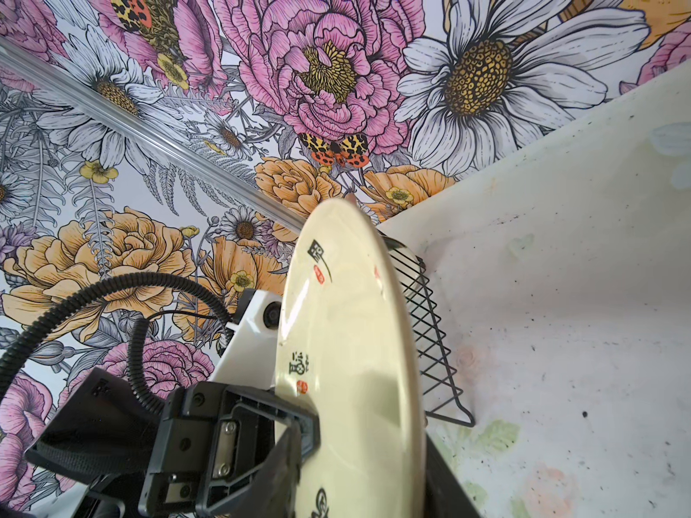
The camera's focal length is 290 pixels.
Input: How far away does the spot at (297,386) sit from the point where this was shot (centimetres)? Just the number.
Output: 17.0
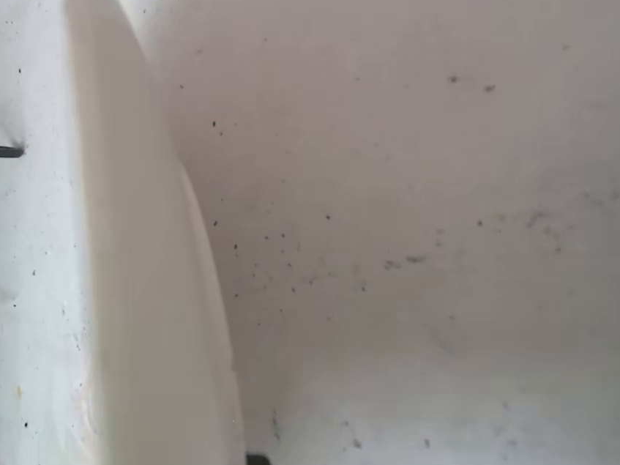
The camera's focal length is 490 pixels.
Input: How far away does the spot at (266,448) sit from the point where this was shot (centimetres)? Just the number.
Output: 15.4
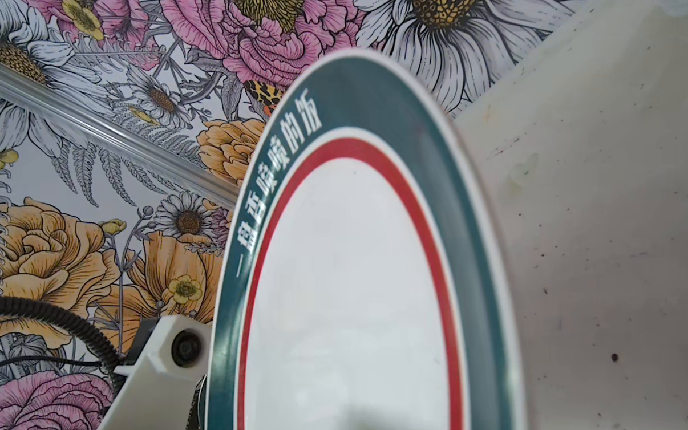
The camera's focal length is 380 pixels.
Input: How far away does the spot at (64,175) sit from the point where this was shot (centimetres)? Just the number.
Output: 80.6
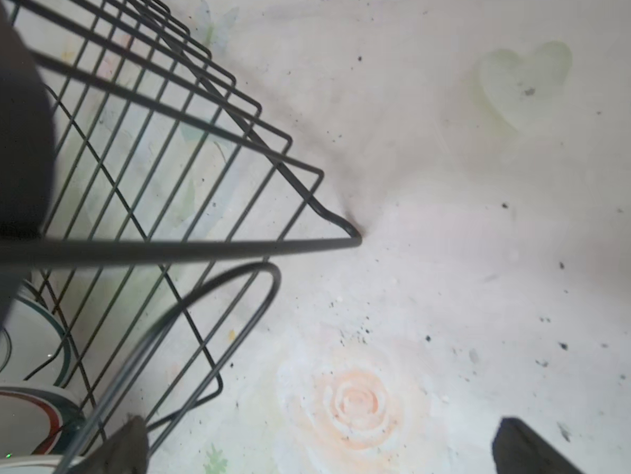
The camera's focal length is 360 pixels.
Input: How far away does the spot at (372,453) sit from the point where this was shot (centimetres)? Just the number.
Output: 17.1
